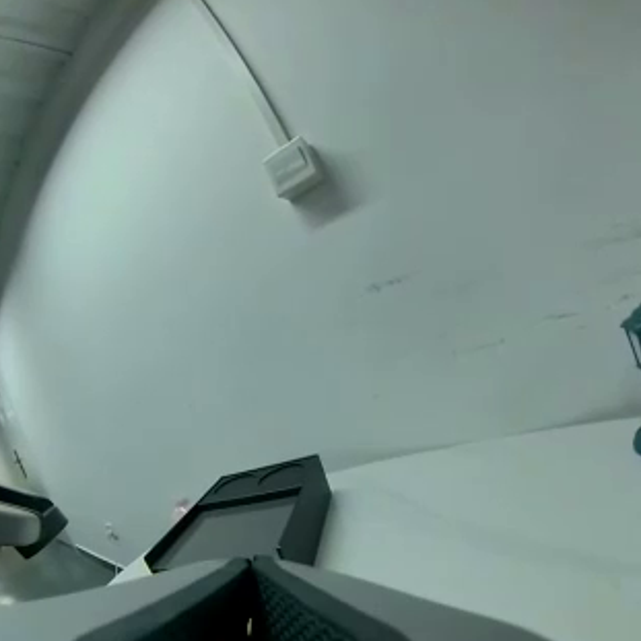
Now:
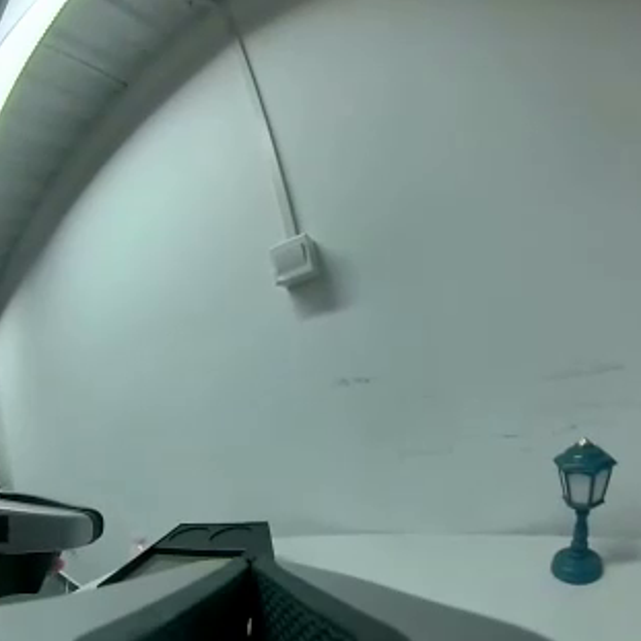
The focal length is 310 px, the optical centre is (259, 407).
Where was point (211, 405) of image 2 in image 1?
[227, 348]
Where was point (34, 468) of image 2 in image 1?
[56, 466]
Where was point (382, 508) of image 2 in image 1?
[435, 419]
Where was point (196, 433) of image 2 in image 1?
[217, 383]
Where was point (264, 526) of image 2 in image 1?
[316, 460]
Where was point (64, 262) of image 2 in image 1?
[45, 247]
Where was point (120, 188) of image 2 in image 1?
[86, 154]
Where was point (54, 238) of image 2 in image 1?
[29, 226]
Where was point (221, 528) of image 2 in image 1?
[269, 471]
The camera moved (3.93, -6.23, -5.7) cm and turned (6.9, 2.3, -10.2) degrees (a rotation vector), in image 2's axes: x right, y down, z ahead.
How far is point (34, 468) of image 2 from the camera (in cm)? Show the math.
Same point in image 1: (56, 466)
Lens distortion: too large to triangulate
Estimated depth ≈ 180.3 cm
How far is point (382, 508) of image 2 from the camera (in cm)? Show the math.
Same point in image 1: (435, 419)
Lens distortion: too large to triangulate
Estimated depth ≈ 58.4 cm
